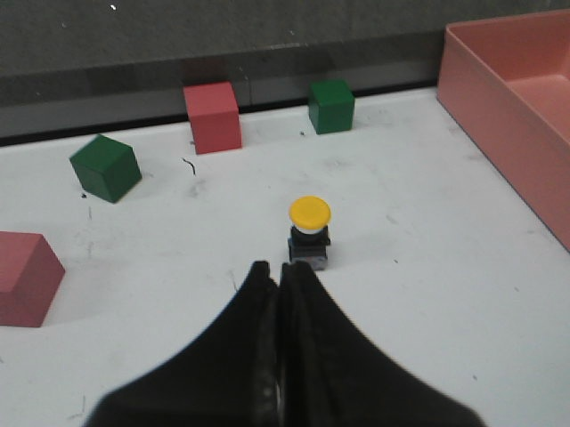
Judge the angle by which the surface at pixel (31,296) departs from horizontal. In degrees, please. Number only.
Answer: 90
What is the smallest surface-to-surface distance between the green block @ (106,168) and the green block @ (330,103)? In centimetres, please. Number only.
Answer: 22.4
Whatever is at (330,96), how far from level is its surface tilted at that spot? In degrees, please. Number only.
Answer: 4
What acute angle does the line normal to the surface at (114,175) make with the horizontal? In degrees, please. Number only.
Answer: 1
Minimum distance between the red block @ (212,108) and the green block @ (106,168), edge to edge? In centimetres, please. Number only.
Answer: 7.2
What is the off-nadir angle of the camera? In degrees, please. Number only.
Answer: 40
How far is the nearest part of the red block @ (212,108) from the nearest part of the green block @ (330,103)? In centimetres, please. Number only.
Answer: 9.5
